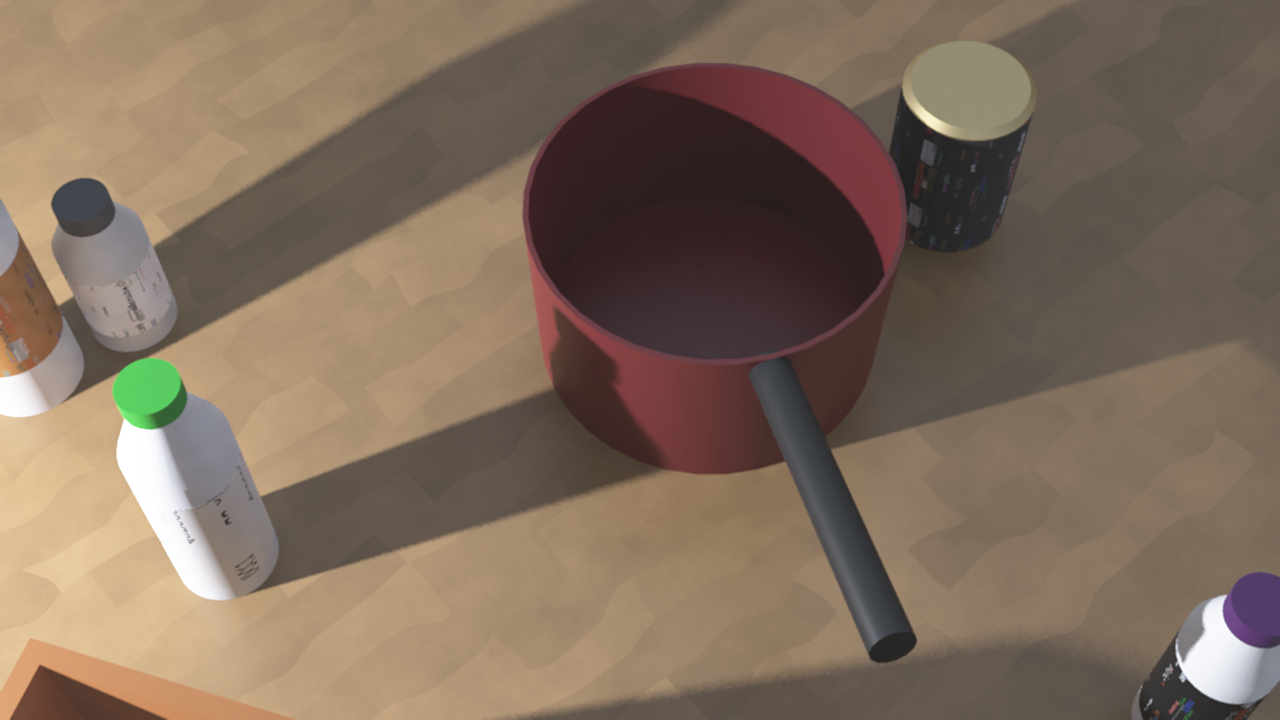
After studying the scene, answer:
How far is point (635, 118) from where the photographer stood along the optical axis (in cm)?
91.7

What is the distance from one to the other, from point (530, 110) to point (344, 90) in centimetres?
12.2

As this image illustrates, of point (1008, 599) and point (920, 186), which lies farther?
point (920, 186)

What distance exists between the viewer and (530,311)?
94.7 cm

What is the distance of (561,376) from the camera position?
2.904 feet

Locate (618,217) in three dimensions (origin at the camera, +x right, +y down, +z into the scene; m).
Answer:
(-0.013, -0.086, 0.979)

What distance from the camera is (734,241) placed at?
3.181ft

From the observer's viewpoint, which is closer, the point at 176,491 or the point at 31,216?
the point at 176,491

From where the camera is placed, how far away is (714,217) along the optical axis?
0.98 metres

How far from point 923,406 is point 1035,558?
0.351 feet

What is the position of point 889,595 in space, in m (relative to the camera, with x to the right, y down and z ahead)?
(0.107, 0.101, 0.694)

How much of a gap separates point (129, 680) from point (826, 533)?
0.986 ft

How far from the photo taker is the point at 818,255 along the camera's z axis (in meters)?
0.96

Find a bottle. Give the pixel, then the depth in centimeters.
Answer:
(193,482), 75.1 centimeters

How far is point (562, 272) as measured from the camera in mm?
958

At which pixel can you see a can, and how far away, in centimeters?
[960, 142], 88.2 centimeters

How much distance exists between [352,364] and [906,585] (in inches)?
13.18

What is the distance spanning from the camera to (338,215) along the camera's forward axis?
0.99 m

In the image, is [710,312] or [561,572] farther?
[710,312]
